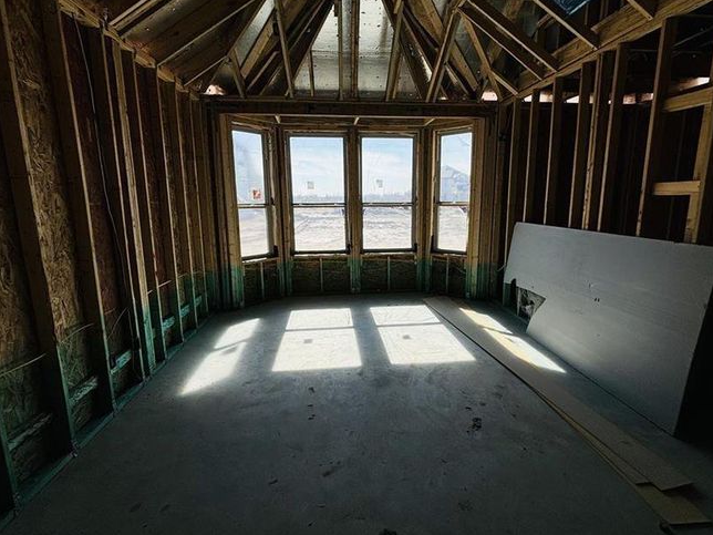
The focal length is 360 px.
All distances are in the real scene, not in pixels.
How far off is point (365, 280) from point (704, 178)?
5.04 m

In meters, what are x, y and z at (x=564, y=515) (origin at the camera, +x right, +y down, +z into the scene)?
(1.18, 1.40, 2.04)

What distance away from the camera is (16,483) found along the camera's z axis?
2271mm

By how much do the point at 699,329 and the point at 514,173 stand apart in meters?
3.30

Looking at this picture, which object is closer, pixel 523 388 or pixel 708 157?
pixel 708 157

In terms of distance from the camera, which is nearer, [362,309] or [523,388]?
[523,388]

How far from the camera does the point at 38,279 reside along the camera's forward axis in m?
2.43

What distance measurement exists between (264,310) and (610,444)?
4.78m

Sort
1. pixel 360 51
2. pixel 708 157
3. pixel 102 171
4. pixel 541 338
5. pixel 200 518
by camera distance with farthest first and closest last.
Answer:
pixel 360 51
pixel 541 338
pixel 102 171
pixel 708 157
pixel 200 518

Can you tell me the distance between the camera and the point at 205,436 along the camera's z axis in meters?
2.83

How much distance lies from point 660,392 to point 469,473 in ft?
5.61

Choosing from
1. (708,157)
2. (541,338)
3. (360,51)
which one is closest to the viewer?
(708,157)

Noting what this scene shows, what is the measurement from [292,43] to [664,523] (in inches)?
248

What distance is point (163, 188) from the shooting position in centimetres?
425

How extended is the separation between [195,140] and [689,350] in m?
6.02

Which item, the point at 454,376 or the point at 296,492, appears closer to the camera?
the point at 296,492

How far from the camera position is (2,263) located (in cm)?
228

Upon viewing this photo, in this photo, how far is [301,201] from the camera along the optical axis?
654 centimetres

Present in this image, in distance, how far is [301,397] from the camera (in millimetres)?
3344

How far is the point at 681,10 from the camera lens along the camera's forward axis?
2709 mm

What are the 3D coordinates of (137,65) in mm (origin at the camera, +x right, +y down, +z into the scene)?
(-2313, -2147, 3878)

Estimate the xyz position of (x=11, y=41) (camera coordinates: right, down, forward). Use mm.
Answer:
(-2139, -1409, 2298)

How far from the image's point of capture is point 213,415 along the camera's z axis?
10.2 ft
